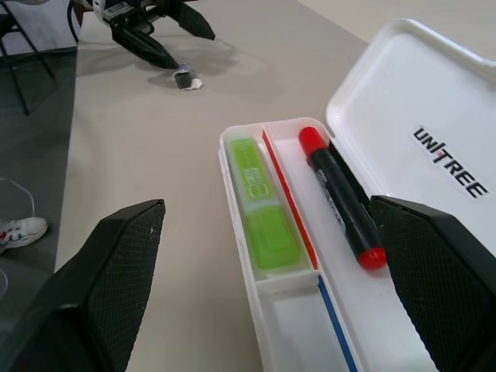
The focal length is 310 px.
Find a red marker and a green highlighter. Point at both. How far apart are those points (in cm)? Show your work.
Red marker: at (360, 232), depth ≈ 18.2 cm
Green highlighter: at (271, 239), depth ≈ 18.1 cm
Difference in the image plane ≈ 5.3 cm
Depth difference = 18.2 - 18.1 = 0.1 cm
Straight-line distance = sqrt(difference in the image plane^2 + depth difference^2) = sqrt(5.3^2 + 0.1^2) = 5.3 cm
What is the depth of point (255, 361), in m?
0.151
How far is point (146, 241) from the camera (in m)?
0.086
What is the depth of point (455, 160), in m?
0.163
